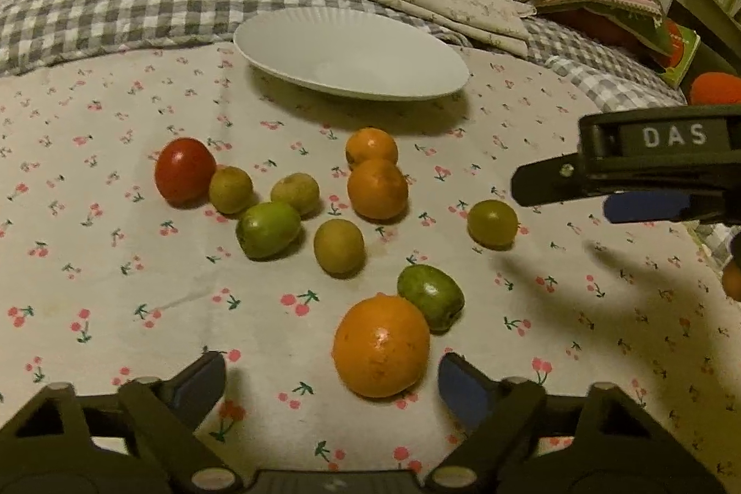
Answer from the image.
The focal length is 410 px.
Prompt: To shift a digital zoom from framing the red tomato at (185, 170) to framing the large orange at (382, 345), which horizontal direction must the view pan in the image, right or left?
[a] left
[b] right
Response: b

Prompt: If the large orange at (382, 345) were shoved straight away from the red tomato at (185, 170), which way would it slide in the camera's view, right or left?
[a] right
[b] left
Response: a

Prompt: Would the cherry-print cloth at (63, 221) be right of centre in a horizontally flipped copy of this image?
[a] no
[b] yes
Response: b

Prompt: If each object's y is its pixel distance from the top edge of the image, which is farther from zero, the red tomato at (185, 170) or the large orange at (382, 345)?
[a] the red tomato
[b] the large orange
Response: b

